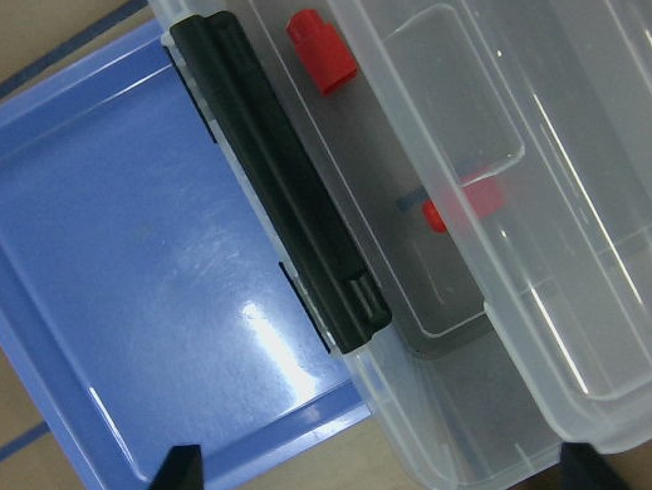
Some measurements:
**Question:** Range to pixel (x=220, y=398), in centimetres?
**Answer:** 46.7 cm

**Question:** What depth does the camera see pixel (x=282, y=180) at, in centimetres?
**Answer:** 28.6 cm

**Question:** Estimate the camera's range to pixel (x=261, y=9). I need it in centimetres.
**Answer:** 44.1 cm

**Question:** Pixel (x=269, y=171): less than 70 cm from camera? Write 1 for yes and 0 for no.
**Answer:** 1

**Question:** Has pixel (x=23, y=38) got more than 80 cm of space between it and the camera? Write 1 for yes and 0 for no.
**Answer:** 0

